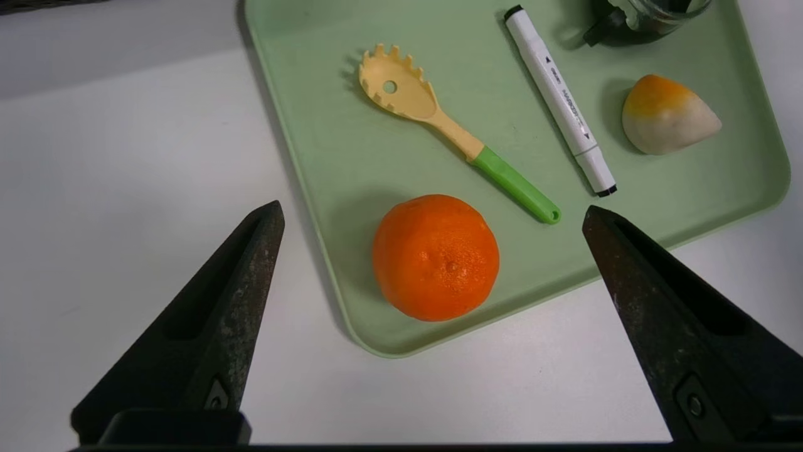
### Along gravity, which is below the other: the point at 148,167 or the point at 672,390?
point at 148,167

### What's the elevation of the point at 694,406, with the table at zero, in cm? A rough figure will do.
20

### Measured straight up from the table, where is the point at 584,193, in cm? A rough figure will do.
0

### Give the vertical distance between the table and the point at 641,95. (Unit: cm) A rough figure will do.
3

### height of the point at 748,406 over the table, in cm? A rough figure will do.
22

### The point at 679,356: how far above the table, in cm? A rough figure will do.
20

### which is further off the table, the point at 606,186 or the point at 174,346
point at 174,346

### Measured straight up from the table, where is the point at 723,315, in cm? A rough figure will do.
20

